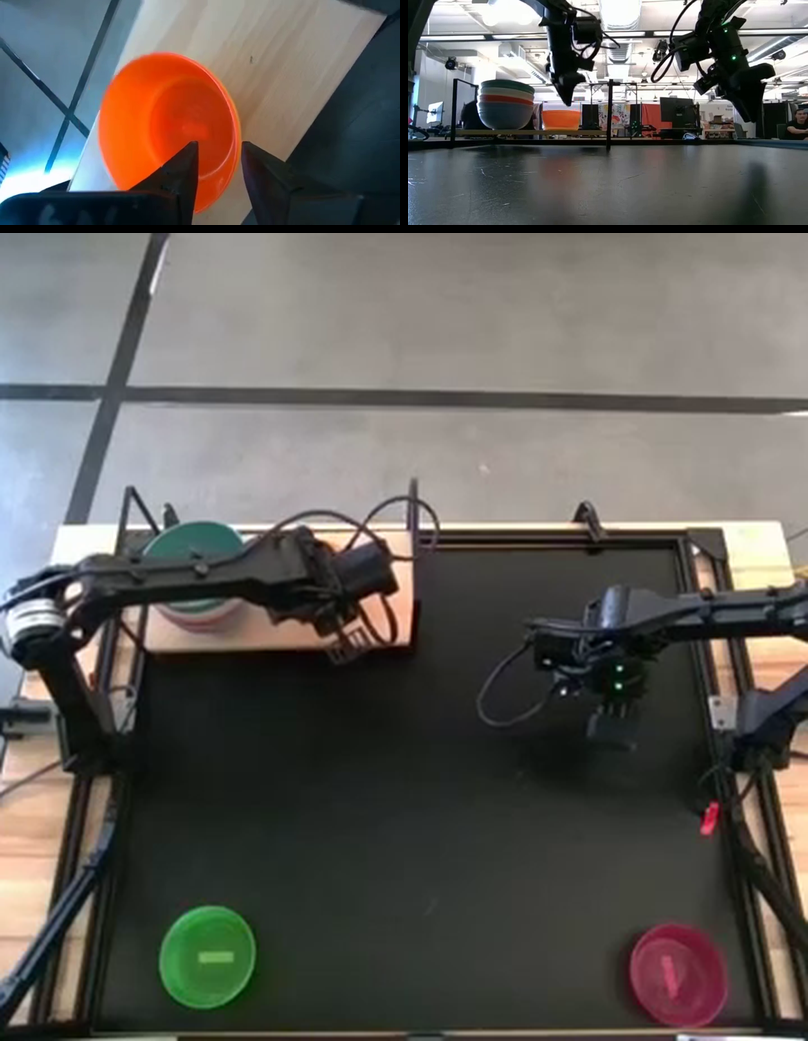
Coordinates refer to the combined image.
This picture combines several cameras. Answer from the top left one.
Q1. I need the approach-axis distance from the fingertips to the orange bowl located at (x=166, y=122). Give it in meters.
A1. About 0.06 meters along the axis.

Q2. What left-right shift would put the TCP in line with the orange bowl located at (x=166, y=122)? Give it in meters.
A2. It comes to 0.04 meters to the left.

